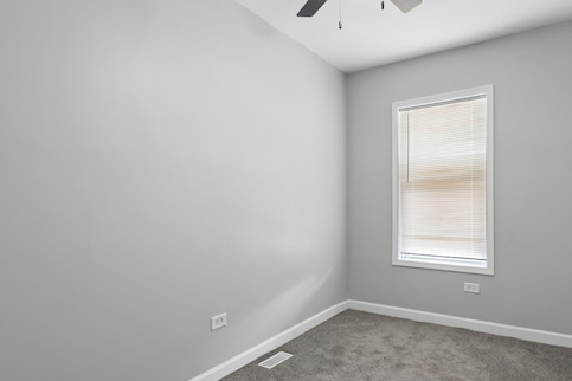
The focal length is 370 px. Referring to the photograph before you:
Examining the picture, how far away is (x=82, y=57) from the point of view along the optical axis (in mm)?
2001

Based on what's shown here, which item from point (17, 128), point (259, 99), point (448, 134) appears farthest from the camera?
point (448, 134)

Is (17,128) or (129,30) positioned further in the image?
(129,30)

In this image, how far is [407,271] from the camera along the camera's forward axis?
3.81 metres

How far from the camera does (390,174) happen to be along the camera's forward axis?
3.97m

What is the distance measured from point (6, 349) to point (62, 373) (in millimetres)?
290

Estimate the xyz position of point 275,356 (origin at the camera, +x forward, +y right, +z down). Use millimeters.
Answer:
(2966, -83, 1361)

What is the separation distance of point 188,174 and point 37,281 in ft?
3.35

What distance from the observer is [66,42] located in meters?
1.94

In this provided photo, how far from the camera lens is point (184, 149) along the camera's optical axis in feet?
8.13

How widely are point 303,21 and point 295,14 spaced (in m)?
0.14

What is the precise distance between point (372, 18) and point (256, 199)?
175 cm

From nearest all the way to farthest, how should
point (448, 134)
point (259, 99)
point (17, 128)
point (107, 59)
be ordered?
point (17, 128), point (107, 59), point (259, 99), point (448, 134)

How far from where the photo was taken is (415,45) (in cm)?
351

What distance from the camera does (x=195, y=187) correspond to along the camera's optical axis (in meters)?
2.54

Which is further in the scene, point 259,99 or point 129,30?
point 259,99

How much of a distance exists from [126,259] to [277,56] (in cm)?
212

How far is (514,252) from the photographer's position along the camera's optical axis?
10.5 ft

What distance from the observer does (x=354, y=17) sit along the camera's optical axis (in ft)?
9.94

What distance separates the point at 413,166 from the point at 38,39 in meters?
3.26

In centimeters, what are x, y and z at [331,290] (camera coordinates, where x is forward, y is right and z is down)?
(397, 50, 110)

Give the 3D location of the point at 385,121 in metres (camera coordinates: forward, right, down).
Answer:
(4.02, 1.10, -0.76)

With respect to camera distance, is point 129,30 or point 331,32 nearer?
point 129,30
